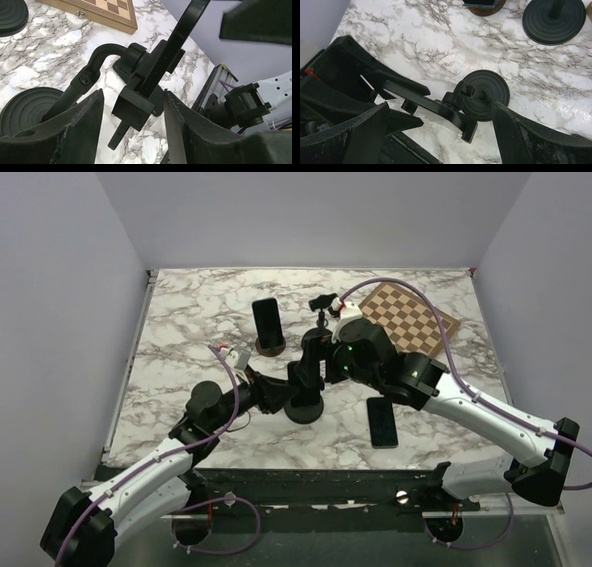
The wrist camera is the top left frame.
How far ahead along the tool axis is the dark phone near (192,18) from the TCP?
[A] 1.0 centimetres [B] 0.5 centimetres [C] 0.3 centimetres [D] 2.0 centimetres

D

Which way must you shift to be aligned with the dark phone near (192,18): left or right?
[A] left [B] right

B

